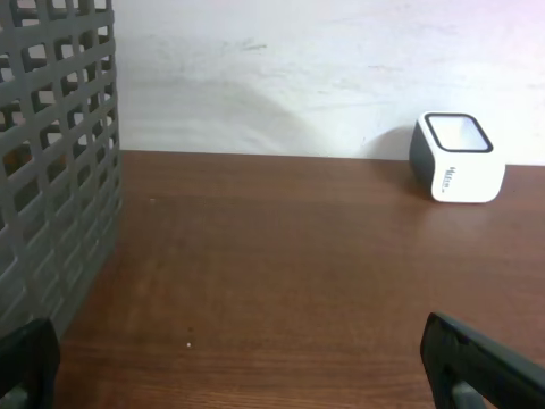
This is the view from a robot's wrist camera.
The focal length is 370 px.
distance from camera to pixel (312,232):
442 mm.
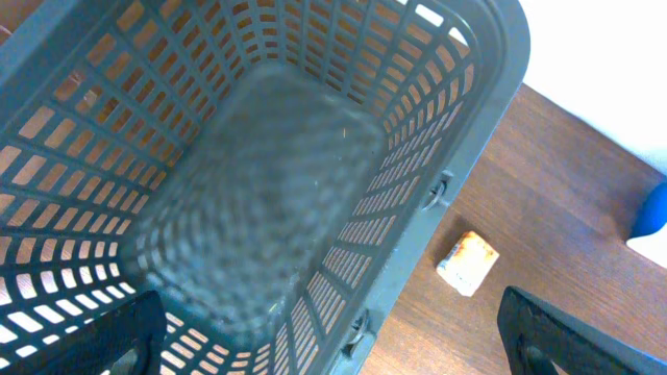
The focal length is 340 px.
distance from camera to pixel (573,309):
494 mm.
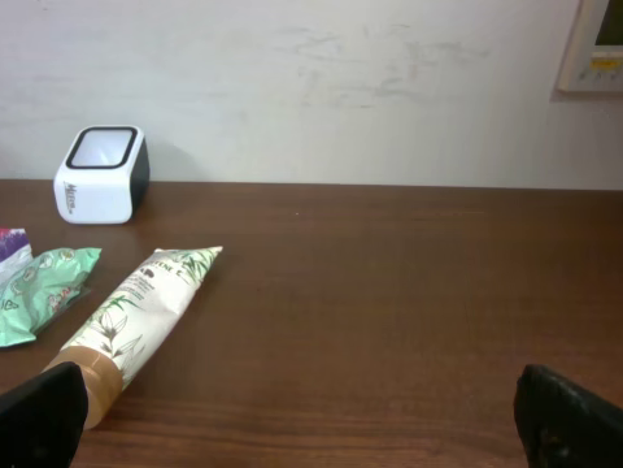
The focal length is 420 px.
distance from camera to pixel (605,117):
600 mm.
